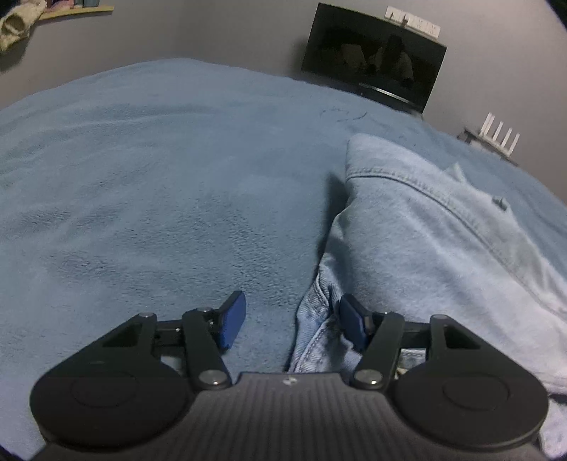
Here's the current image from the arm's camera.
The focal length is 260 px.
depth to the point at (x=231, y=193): 218 millimeters
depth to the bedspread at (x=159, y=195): 188 millimeters
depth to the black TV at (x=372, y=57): 1125 millimeters
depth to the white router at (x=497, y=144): 1223 millimeters
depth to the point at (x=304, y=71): 1268 millimeters
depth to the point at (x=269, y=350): 130 millimeters
